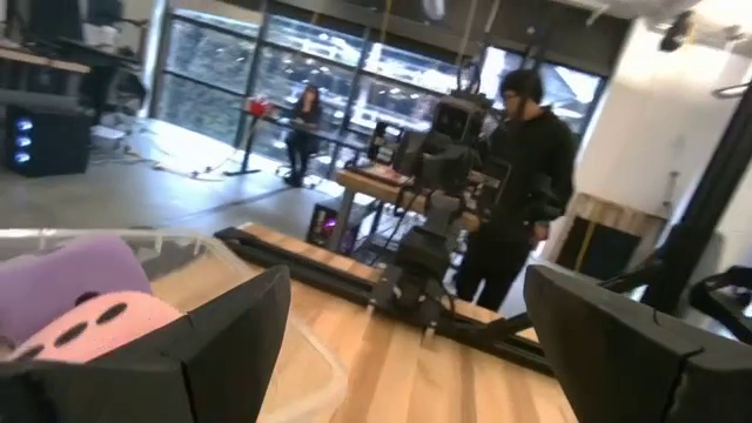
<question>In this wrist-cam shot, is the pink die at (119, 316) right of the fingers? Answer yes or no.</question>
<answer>no</answer>
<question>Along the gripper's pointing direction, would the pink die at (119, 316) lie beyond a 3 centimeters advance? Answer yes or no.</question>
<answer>yes</answer>
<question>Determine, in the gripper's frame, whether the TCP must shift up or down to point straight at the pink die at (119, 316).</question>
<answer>down</answer>
